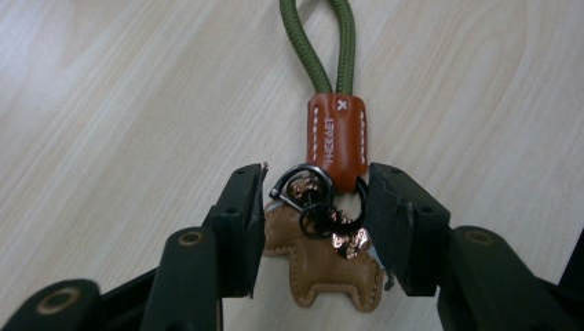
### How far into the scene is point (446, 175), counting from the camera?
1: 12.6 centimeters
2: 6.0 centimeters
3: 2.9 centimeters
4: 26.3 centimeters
1

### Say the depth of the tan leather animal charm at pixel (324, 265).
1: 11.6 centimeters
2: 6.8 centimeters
1

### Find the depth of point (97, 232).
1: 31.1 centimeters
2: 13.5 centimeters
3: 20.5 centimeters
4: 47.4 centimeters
2

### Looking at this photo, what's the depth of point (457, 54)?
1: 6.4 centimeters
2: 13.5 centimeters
2

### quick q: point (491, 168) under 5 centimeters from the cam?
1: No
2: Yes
1

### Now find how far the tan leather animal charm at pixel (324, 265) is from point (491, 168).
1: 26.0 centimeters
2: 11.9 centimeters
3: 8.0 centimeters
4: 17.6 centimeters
3

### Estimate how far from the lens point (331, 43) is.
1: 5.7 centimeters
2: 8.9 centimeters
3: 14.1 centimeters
3

